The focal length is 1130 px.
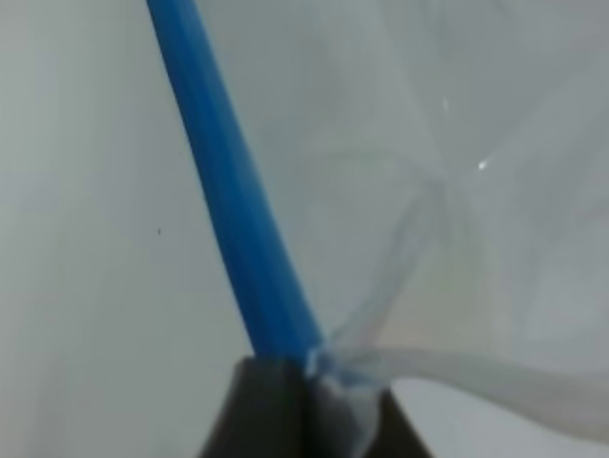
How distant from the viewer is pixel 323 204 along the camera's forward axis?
0.316m

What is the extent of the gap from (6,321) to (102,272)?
0.089 meters

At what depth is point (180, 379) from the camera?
366 mm

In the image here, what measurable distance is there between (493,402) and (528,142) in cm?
5.9

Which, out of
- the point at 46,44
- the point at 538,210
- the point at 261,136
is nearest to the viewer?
the point at 538,210

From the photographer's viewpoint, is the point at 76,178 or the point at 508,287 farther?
the point at 76,178

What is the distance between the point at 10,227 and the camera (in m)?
0.489

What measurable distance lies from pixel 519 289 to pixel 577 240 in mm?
20

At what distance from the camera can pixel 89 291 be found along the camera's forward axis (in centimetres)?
42.3

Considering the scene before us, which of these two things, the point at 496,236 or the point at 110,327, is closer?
the point at 496,236

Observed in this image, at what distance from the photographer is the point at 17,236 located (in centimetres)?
48.1

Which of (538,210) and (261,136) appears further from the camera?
(261,136)

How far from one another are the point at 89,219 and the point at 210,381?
0.345 ft

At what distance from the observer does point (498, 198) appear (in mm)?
262

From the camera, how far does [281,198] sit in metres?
0.332

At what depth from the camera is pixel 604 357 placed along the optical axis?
0.235 m

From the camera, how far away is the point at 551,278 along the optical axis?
0.248 metres

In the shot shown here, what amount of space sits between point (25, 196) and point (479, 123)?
264mm

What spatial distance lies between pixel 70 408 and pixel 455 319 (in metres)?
0.204

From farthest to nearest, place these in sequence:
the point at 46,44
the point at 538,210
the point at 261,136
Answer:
the point at 46,44
the point at 261,136
the point at 538,210

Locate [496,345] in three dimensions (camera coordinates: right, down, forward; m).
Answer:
(0.043, 0.026, 0.260)

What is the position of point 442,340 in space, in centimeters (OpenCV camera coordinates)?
(3.3, 2.6, 27.4)

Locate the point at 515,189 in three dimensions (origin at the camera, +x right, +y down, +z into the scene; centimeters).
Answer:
(4.7, -0.9, 25.7)
